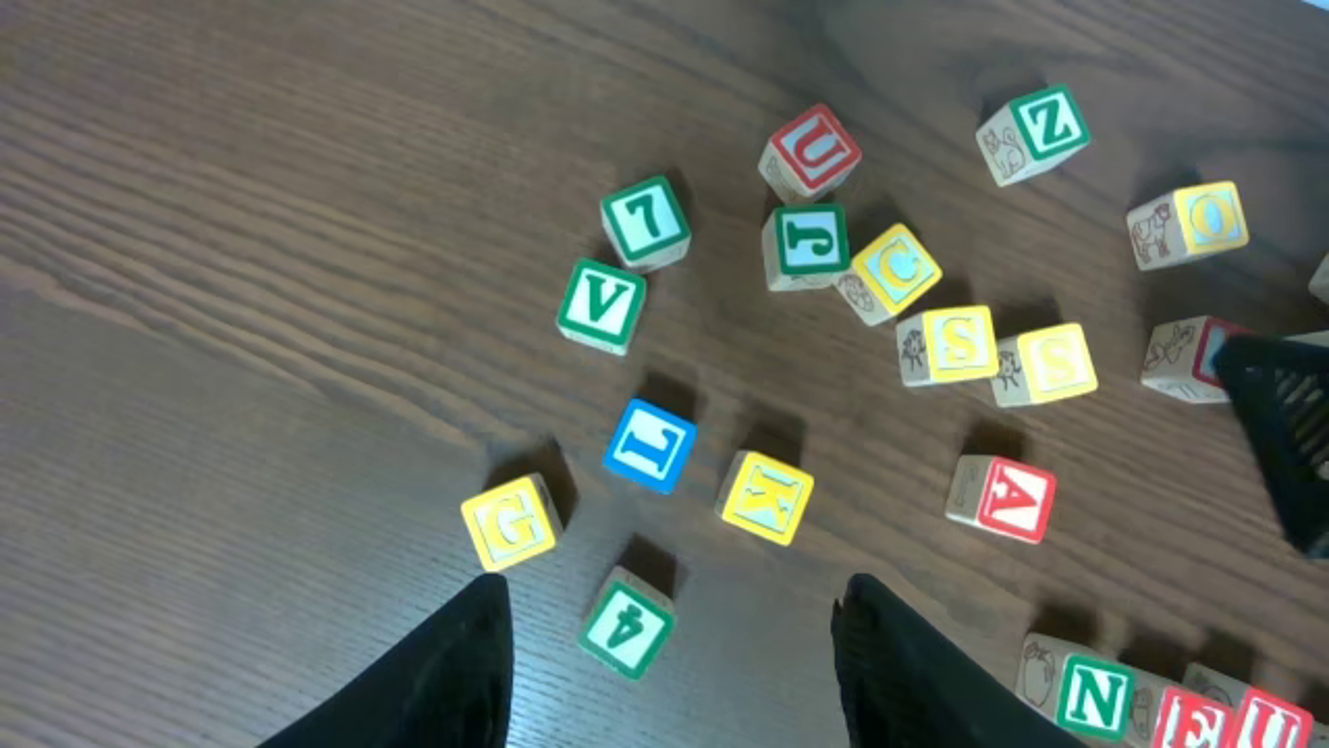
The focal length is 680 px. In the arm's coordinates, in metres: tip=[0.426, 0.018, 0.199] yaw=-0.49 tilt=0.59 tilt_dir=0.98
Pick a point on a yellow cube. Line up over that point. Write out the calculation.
Yellow cube: at (509, 516)
Where the gripper would land: (632, 509)
Gap right in the image ≈ -0.049 m
Gap up in the image ≈ -0.001 m
Image right, in the arm's axes = (cos(yaw), sin(yaw)) = (cos(-0.49), sin(-0.49)) = (0.882, -0.471)
Image up, in the arm's axes = (-sin(yaw), cos(yaw)) = (0.471, 0.882)
Move = gap right * image right + gap up * image up = -0.049 * (0.882, -0.471) + (-0.001) * (0.471, 0.882) = (-0.044, 0.022) m
New position = tip + move = (0.426, 0.018) + (-0.044, 0.022) = (0.382, 0.040) m
Distance to move = sqrt((-0.044)^2 + 0.022^2) = 0.049 m
Lined up to begin with (within 0.02 m)? 0.049 >= 0.02, so no
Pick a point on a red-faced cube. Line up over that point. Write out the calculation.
Red-faced cube: at (1004, 491)
Where the gripper would land: (632, 509)
Gap right in the image ≈ 0.152 m
Gap up in the image ≈ 0.011 m
Image right, in the arm's axes = (cos(yaw), sin(yaw)) = (cos(-0.49), sin(-0.49)) = (0.882, -0.471)
Image up, in the arm's axes = (-sin(yaw), cos(yaw)) = (0.471, 0.882)
Move = gap right * image right + gap up * image up = 0.152 * (0.882, -0.471) + 0.011 * (0.471, 0.882) = (0.139, -0.062) m
New position = tip + move = (0.426, 0.018) + (0.139, -0.062) = (0.565, -0.044) m
Distance to move = sqrt(0.139^2 + (-0.062)^2) = 0.152 m
Lined up to begin with (within 0.02 m)? 0.152 >= 0.02, so no
